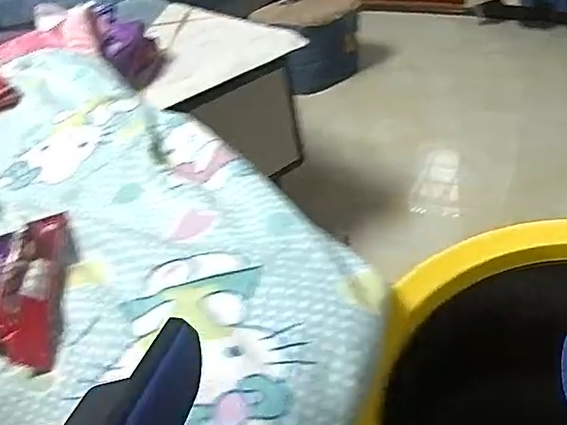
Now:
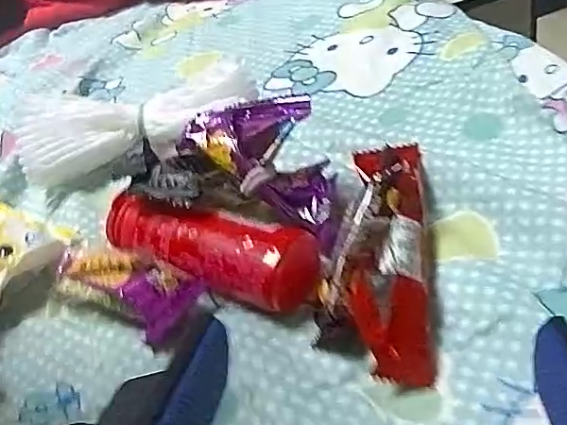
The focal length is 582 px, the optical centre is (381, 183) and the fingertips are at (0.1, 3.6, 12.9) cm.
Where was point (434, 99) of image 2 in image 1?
[101, 177]
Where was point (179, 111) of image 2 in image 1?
out of view
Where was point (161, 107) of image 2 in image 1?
out of view
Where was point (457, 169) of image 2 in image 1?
[100, 226]
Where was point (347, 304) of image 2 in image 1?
out of view
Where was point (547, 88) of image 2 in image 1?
[186, 155]
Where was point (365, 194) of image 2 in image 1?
[16, 247]
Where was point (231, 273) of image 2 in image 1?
out of view
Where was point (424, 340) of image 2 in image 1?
[49, 340]
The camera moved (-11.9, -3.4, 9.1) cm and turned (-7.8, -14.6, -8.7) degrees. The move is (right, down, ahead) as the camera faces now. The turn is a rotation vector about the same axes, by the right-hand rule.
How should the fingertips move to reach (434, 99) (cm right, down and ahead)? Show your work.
Same point in image 1: (101, 177)
Lens distortion: too large to triangulate
Depth ~ 31.4 cm
Right of the camera = (x - centre x) * depth / focal length = (434 - 381) * 31.4 / 582 = 2.9 cm
Down from the camera = (y - centre y) * depth / focal length = (99 - 183) * 31.4 / 582 = -4.5 cm
From the fingertips = (right, down, depth) - fingertips = (2.9, -4.5, 31.4) - (0.1, 3.6, 12.9) = (2.8, -8.1, 18.5) cm
Between the fingers? no
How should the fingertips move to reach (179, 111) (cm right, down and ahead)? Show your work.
Same point in image 1: out of view, so can't triangulate
Depth ~ 29.9 cm
Right of the camera ~ -11.0 cm
Down from the camera ~ -3.9 cm
From the fingertips = (right, down, depth) - fingertips = (-11.0, -3.9, 29.9) - (0.1, 3.6, 12.9) = (-11.1, -7.5, 17.0) cm
Between the fingers? no
